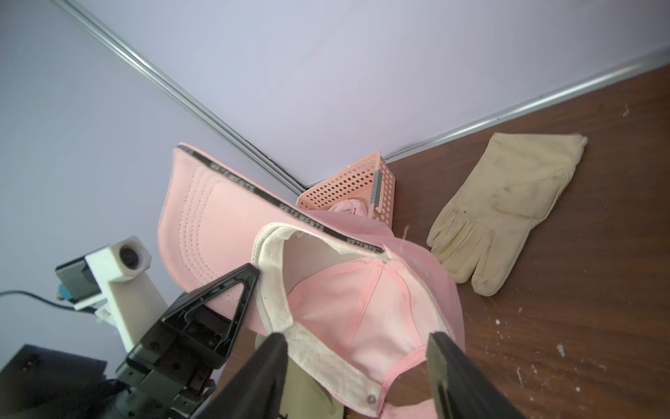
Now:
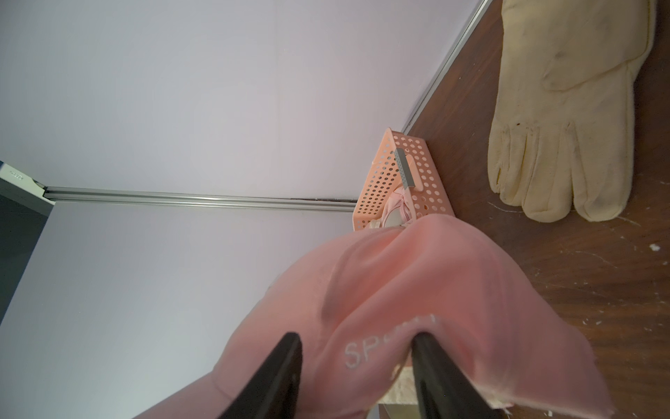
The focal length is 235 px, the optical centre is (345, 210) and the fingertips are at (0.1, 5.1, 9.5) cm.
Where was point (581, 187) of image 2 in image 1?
[480, 270]
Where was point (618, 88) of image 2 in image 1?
[523, 228]
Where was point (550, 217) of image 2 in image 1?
[454, 278]
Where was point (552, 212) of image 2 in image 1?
[457, 276]
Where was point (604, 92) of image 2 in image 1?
[516, 225]
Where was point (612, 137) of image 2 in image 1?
[508, 251]
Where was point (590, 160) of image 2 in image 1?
[492, 258]
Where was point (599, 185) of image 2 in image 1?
[490, 274]
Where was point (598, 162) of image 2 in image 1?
[495, 261]
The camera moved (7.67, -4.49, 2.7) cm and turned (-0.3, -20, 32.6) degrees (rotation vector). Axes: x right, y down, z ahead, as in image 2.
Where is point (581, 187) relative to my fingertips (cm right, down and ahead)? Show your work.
In image 1: (480, 270)
Lens distortion: small, but non-square pixels can throw off triangulation
Depth by eye ≈ 20.2 cm
Right of the camera = (x - centre x) × depth / focal length = (581 - 345) × 20.2 / 235 = 20.3 cm
Down from the camera = (y - centre y) × depth / focal length = (187 - 210) × 20.2 / 235 = -2.0 cm
From the fingertips = (right, down, depth) - fingertips = (20.3, -2.0, 20.2) - (0.1, 5.1, 9.5) = (20.2, -7.1, 10.7) cm
Between the fingers? no
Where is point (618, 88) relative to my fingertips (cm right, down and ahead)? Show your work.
In image 1: (523, 228)
Lens distortion: small, but non-square pixels can throw off triangulation
Depth by eye ≈ 18.2 cm
Right of the camera ≈ 21.3 cm
Down from the camera ≈ -8.9 cm
From the fingertips = (right, down, depth) - fingertips = (21.3, -8.9, 18.2) - (0.1, 5.1, 9.5) = (21.2, -14.0, 8.7) cm
Between the fingers? no
